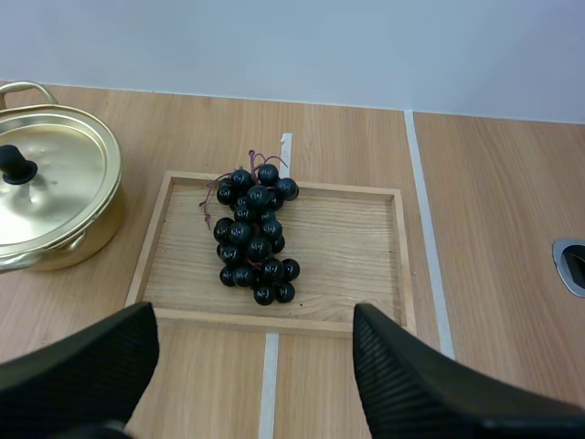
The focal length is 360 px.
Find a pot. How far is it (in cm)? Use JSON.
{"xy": [61, 203], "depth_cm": 30.5}
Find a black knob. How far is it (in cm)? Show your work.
Pixel: (19, 169)
Edges: (18, 150), (18, 184)
Size in the image = 184 - 150 = 34 px
Real size ~ 3.0 cm
Distance from the camera = focal length * real size / size in the image = 360 * 3.0 / 34 = 31.8 cm
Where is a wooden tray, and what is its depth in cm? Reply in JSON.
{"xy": [344, 230], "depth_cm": 38.0}
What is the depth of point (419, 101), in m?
0.473
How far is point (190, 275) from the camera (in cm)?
34.7
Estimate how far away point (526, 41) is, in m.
0.393
